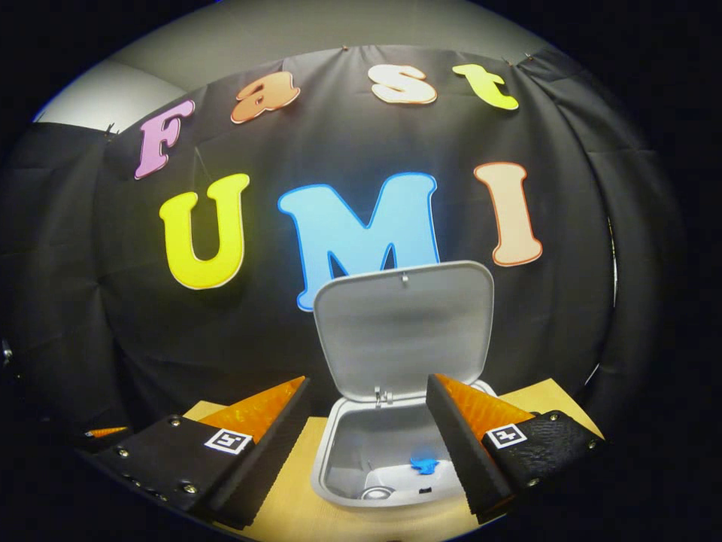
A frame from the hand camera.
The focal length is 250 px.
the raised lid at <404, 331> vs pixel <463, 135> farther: pixel <463, 135>
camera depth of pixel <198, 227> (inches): 18.4
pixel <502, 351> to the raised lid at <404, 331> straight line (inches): 16.5
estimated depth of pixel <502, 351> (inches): 19.4
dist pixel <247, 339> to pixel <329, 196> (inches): 16.6
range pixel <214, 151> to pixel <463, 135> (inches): 24.9
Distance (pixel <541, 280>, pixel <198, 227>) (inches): 33.7
